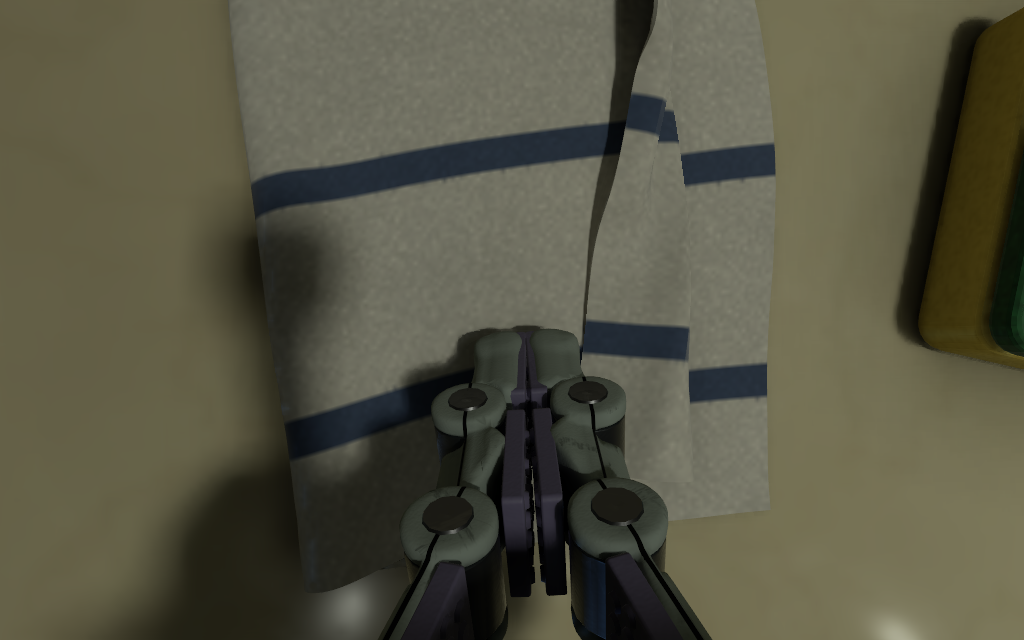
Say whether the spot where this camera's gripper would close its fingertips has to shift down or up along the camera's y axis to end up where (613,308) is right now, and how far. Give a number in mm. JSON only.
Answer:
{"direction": "up", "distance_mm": 23}

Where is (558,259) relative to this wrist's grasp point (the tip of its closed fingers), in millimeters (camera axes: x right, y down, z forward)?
(9, -36, 25)

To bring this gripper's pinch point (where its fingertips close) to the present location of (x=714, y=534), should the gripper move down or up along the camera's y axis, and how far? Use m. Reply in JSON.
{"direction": "down", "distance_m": 0.040}

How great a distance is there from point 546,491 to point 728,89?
128 millimetres

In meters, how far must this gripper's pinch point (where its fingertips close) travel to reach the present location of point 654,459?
0.037

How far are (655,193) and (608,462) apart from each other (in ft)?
0.271

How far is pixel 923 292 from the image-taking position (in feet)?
0.569

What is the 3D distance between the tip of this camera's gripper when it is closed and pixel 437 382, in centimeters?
3.3

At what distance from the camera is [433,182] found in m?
0.161

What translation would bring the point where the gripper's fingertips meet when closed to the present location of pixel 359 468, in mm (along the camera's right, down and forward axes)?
(-42, 17, 12)

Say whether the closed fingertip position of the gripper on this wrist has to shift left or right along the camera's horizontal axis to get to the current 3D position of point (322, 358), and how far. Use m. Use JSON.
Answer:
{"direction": "left", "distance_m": 0.051}

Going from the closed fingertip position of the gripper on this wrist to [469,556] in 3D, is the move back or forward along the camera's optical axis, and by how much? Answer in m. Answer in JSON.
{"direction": "back", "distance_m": 0.053}

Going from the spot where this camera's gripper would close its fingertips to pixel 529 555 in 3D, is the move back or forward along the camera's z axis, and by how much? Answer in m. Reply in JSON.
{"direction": "back", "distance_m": 0.036}

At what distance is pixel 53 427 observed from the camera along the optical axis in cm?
15.6

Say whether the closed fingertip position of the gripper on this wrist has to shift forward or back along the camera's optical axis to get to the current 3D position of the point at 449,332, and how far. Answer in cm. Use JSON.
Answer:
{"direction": "forward", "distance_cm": 2.3}

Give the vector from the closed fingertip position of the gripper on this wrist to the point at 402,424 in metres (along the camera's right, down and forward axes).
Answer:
(-0.032, 0.008, 0.019)

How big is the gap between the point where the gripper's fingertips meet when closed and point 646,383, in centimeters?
3.5

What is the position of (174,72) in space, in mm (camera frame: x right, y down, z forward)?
(-88, -65, 159)

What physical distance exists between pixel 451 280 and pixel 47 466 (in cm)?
11.4

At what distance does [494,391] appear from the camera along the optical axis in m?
0.122
